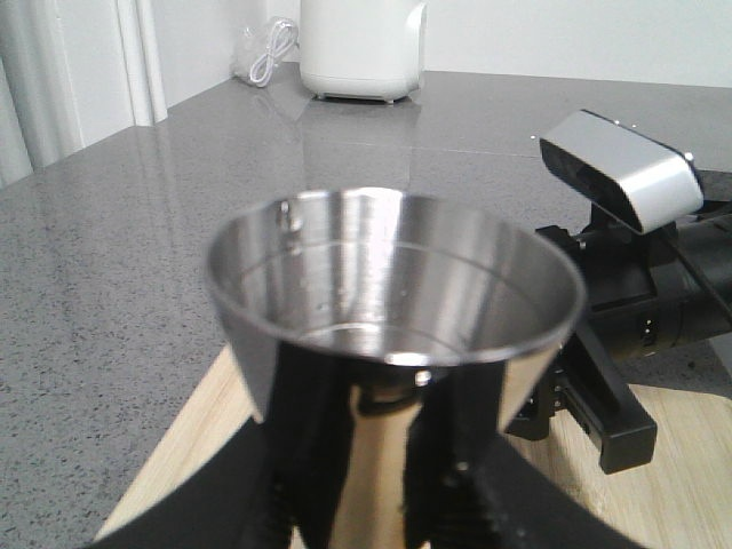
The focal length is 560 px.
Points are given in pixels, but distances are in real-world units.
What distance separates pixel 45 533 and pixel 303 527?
21.3 centimetres

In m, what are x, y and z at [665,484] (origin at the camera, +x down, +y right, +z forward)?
(0.101, 0.130, 0.247)

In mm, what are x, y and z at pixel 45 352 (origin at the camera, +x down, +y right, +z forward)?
(61, -192, 341)

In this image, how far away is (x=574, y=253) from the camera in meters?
0.259

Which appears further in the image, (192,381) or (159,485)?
(192,381)

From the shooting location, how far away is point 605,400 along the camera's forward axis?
8.33 inches

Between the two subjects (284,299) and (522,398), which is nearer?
(522,398)

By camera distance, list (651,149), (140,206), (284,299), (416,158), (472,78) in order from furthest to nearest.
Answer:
(472,78), (416,158), (140,206), (651,149), (284,299)

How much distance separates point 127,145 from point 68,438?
49.5cm

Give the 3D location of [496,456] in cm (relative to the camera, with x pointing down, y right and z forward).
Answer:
(2.9, 1.9, 8.1)

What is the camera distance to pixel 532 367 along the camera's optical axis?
0.195 feet

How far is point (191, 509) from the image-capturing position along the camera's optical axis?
0.221 feet

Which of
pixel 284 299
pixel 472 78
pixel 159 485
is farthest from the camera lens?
pixel 472 78

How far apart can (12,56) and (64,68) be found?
65 mm

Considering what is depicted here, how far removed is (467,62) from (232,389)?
1.084 meters

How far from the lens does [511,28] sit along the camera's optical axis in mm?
1176

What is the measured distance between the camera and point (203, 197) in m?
0.564

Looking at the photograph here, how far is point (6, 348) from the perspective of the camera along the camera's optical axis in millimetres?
343

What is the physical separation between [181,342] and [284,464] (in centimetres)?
29.6

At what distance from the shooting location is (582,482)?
0.812 feet

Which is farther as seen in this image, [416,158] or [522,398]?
[416,158]

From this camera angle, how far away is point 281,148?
2.341 ft

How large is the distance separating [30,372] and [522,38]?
112.5 centimetres
